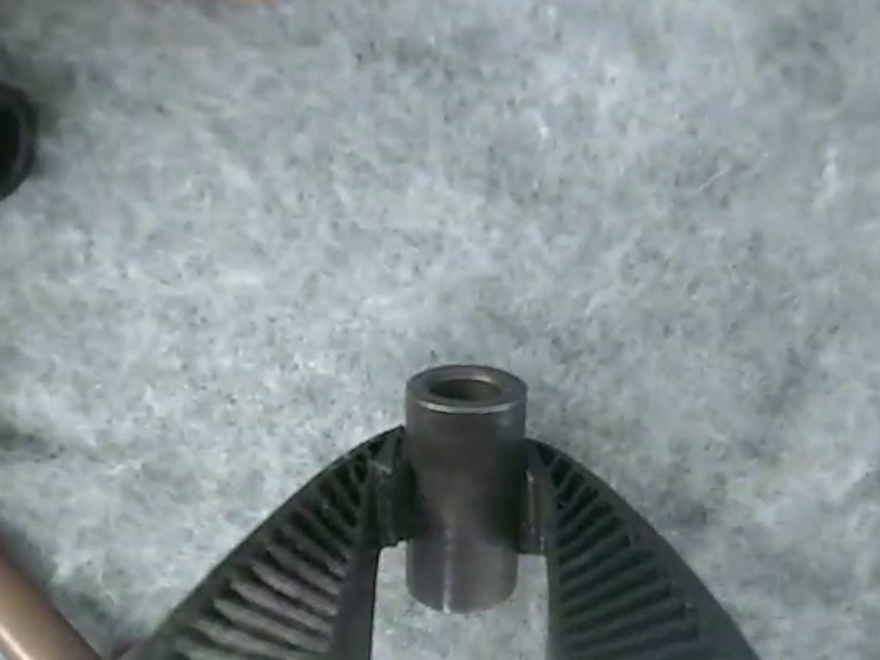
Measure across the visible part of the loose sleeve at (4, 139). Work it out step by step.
Actual span ~ 1.8 cm
Edge pixels: (4, 83), (4, 198)
Apparent span = 198 - 83 = 115 px
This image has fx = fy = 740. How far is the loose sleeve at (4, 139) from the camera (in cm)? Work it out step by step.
Depth = focal length * actual span / apparent span = 740 * 1.8 / 115 = 11.6 cm
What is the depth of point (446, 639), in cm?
13.7
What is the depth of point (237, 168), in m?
0.12
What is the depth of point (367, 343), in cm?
12.8
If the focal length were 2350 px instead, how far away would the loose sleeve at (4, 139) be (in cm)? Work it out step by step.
Depth = focal length * actual span / apparent span = 2350 * 1.8 / 115 = 36.8 cm
